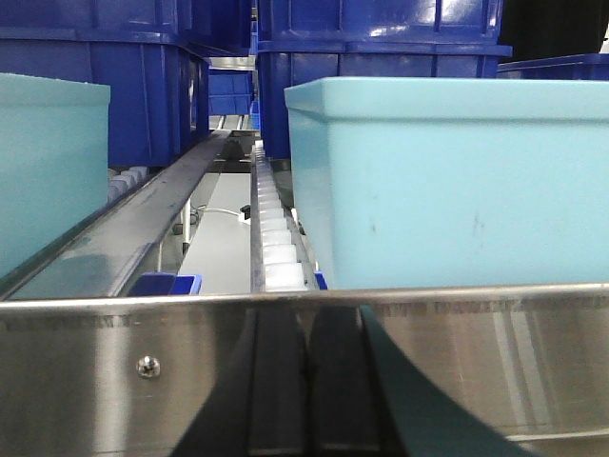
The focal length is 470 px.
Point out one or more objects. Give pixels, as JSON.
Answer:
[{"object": "roller track", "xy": [271, 233]}]

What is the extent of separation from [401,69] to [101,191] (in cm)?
41.3

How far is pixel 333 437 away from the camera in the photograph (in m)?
0.07

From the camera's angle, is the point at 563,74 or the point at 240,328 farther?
the point at 563,74

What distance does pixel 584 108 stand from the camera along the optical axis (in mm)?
239

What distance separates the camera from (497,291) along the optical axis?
225mm

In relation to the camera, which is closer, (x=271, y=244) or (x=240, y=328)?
(x=240, y=328)

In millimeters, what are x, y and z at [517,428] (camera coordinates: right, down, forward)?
(100, 101, 222)

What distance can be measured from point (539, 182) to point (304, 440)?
0.23 metres

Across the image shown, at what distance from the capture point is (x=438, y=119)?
0.764 feet

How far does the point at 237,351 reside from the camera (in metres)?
0.09

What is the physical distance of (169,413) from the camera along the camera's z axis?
20.3cm

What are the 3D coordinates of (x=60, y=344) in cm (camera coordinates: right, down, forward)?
(-10.2, 5.5, 19.9)

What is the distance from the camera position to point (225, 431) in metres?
0.07

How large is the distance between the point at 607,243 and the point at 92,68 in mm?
578

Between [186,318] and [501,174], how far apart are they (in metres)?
0.17

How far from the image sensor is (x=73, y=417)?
19.7 centimetres

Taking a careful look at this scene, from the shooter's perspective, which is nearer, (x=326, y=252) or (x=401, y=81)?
(x=401, y=81)
